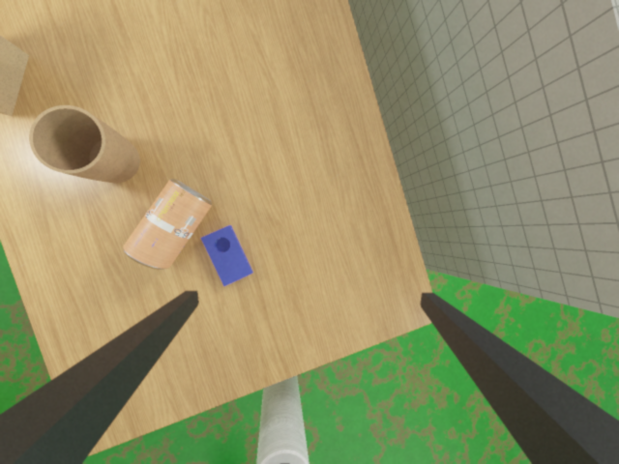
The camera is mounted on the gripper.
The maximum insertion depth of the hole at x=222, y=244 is 11 mm.
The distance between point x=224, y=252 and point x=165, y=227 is 93 mm.
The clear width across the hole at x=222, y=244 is 25 mm.
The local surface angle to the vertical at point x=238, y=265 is 90°.
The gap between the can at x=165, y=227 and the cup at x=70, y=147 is 62 mm.
